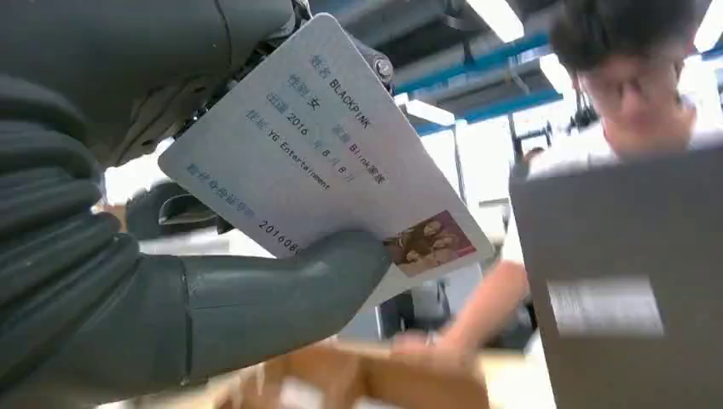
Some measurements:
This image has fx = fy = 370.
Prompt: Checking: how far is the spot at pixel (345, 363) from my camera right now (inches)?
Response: 11.3in

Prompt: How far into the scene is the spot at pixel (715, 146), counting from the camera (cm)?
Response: 22.9cm

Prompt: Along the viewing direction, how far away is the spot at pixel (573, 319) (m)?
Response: 0.293m

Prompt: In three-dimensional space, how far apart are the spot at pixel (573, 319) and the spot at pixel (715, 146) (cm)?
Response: 15.2cm

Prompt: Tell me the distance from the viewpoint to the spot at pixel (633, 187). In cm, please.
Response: 25.6cm

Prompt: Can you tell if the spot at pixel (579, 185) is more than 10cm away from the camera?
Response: yes

